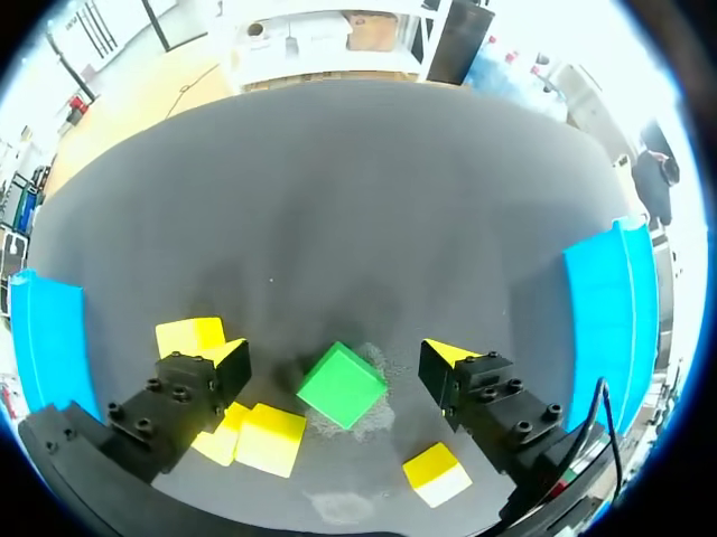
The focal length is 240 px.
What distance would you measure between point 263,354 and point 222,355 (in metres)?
0.040

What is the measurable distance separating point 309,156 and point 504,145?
17.3cm

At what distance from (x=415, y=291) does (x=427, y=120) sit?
0.139 m

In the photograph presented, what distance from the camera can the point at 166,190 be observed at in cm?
14.1

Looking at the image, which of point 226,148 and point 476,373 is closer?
point 476,373

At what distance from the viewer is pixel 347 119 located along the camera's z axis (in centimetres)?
15.7

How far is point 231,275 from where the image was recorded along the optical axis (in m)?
0.129

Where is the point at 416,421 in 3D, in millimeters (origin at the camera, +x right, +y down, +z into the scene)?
(43, 95, 113)

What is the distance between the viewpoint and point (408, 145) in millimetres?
153

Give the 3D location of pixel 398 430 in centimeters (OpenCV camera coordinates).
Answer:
(3.2, 10.0, 11.1)

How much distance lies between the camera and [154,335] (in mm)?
118

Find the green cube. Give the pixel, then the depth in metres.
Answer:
(341, 386), 0.095 metres

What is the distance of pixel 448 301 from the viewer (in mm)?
129

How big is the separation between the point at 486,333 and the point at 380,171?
0.126 metres

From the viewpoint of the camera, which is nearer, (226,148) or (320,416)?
(320,416)

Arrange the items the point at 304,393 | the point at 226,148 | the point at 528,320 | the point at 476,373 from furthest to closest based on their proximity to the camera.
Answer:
1. the point at 226,148
2. the point at 528,320
3. the point at 304,393
4. the point at 476,373

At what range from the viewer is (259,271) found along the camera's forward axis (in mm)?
130

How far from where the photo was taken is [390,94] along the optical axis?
166mm
